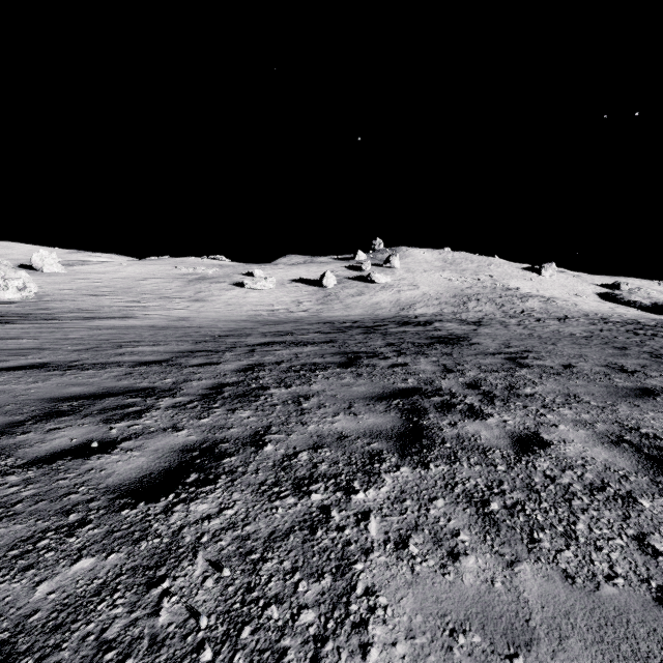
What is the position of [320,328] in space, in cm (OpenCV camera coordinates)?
(-56, -13, 1711)

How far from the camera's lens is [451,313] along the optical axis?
1216 inches

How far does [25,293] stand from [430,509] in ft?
102

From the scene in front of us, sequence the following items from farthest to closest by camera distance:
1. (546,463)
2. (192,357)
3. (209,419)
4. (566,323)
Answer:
(566,323) → (192,357) → (209,419) → (546,463)

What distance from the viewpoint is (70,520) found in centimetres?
194

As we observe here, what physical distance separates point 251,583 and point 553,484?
2284 mm

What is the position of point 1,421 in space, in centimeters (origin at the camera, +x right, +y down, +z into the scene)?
(-341, 93, 342)

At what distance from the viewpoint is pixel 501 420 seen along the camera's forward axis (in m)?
3.95

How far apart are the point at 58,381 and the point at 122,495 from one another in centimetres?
406

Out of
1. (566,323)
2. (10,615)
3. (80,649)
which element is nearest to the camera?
(80,649)

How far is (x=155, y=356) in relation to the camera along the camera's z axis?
763 centimetres

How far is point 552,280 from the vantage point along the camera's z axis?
212 ft

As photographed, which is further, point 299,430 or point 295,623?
point 299,430

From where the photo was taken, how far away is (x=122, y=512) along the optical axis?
202 cm

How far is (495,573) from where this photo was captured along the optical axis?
1.65 meters

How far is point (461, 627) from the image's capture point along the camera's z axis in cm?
137

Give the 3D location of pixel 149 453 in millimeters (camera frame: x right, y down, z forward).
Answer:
(-1546, 1035, 2818)

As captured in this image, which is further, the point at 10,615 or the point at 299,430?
the point at 299,430

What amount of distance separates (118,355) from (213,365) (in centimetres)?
258

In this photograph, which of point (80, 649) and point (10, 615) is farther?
point (10, 615)

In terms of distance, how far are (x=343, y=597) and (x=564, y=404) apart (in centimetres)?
452

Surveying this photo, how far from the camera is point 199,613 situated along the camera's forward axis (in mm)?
1386

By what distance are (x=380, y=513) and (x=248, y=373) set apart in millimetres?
4464
